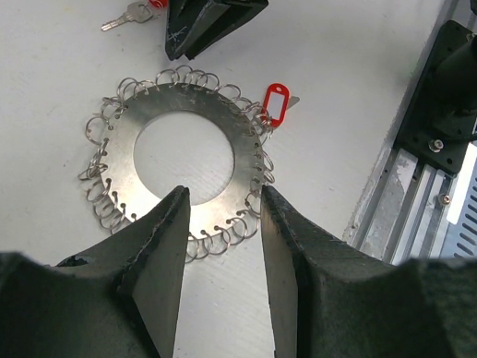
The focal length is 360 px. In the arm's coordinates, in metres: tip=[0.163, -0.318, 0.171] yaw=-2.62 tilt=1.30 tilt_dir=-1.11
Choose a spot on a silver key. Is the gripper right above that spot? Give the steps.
Silver key: at (138, 11)
Spot straight below the gripper: (187, 248)
Error right in the picture ~ -0.061 m
Error up in the picture ~ 0.224 m
Picture right, in the arm's axes = (cos(yaw), sin(yaw)) = (cos(-2.62), sin(-2.62)) = (-0.867, -0.498)
Picture up, in the arm's axes = (-sin(yaw), cos(yaw)) = (0.498, -0.867)
Move = error right * picture right + error up * picture up = -0.061 * (-0.867, -0.498) + 0.224 * (0.498, -0.867) = (0.164, -0.164) m
New position = tip + move = (0.163, -0.318) + (0.164, -0.164) = (0.327, -0.482) m
Distance to move = sqrt(0.164**2 + (-0.164)**2) = 0.232 m
Lined up (within 0.02 m)? 0.232 >= 0.02, so no
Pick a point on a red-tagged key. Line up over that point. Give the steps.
Red-tagged key: at (278, 94)
Spot straight below the gripper: (187, 248)
Error right in the picture ~ 0.080 m
Error up in the picture ~ 0.149 m
Picture right, in the arm's axes = (cos(yaw), sin(yaw)) = (cos(-2.62), sin(-2.62)) = (-0.867, -0.498)
Picture up, in the arm's axes = (-sin(yaw), cos(yaw)) = (0.498, -0.867)
Move = error right * picture right + error up * picture up = 0.080 * (-0.867, -0.498) + 0.149 * (0.498, -0.867) = (0.005, -0.169) m
New position = tip + move = (0.163, -0.318) + (0.005, -0.169) = (0.168, -0.487) m
Distance to move = sqrt(0.005**2 + (-0.169)**2) = 0.169 m
Lined up to begin with (within 0.02 m)? 0.169 >= 0.02, so no
